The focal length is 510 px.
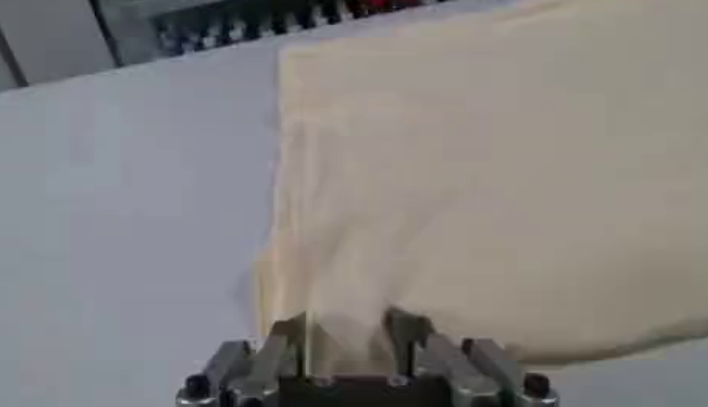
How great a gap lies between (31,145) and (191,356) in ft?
1.144

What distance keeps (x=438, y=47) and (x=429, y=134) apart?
16.0 cm

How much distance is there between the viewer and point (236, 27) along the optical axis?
1.400 meters

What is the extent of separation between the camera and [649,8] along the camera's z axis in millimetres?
503

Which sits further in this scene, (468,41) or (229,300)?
(468,41)

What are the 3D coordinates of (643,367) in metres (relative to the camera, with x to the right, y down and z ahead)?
(0.113, 0.064, 0.207)

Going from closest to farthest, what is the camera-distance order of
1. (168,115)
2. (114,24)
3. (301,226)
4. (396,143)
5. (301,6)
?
(301,226) → (396,143) → (168,115) → (114,24) → (301,6)

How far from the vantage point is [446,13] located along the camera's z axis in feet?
1.998

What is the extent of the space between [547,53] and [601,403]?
33.6cm

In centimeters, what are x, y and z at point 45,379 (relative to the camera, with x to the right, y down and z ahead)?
(-15.0, 8.6, 23.8)

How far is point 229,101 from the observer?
0.479 meters

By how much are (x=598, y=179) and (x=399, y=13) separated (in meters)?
0.385

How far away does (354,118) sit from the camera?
403 millimetres

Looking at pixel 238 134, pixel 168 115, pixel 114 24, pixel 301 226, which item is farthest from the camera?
pixel 114 24

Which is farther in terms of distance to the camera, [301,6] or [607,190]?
[301,6]

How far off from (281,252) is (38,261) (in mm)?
166

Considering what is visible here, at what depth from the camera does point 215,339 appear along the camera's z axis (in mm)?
246

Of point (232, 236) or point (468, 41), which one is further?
point (468, 41)

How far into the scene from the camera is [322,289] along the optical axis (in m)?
0.260

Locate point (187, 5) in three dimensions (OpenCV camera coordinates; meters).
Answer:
(-0.425, -0.501, 1.271)

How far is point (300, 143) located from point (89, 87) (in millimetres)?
339

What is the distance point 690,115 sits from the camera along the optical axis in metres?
0.345

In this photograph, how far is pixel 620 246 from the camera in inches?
10.12
